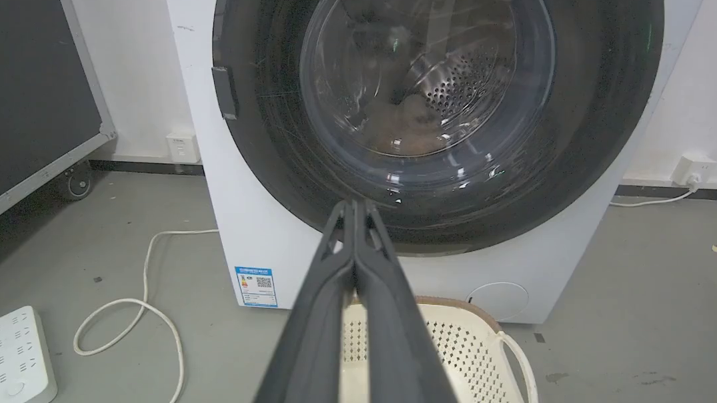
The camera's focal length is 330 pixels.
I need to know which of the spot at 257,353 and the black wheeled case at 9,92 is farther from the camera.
the black wheeled case at 9,92
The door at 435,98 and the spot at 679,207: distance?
112.1 centimeters
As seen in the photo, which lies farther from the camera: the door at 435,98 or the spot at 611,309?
the spot at 611,309
